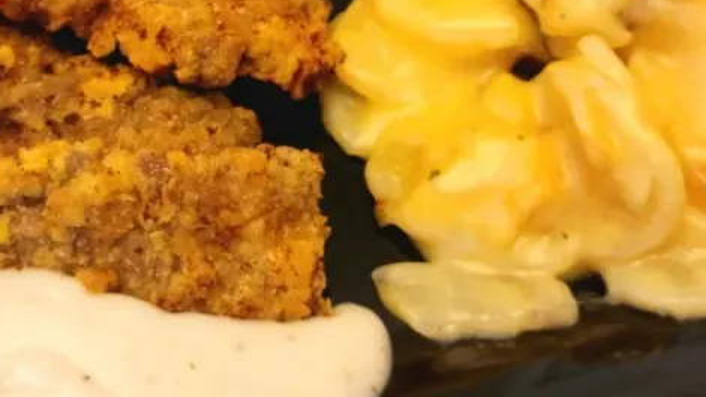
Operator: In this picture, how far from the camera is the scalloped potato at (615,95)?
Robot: The depth is 42.6 cm.
